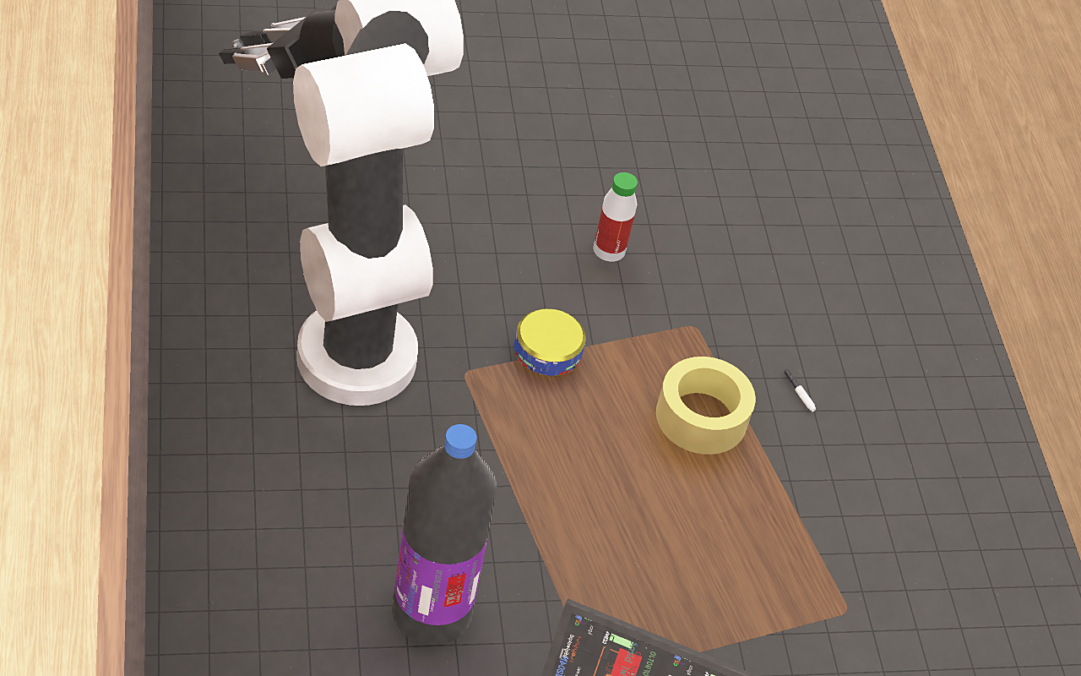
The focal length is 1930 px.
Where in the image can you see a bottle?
[443,540]

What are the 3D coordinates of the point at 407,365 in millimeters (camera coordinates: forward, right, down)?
(2288, -157, 32)

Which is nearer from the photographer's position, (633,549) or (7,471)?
(633,549)

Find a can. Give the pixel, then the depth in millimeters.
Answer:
(549, 342), 2341 millimeters

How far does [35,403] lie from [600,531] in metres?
1.443

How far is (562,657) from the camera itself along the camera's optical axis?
1938 millimetres

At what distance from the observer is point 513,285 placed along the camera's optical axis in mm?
2443

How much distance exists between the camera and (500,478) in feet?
7.355

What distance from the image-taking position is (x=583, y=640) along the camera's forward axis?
6.307 ft

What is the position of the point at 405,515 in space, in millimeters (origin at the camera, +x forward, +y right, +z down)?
(1967, -137, 181)

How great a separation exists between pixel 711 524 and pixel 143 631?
0.666m

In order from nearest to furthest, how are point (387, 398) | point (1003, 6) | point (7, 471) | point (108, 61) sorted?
point (387, 398), point (7, 471), point (108, 61), point (1003, 6)

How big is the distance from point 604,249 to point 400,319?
0.304 meters

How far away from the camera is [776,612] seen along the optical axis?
2172 mm

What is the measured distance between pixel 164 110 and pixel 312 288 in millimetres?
493

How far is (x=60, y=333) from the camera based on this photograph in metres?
3.413

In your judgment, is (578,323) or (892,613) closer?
(892,613)

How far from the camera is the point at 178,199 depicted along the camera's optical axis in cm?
246.1

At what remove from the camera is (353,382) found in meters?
2.261
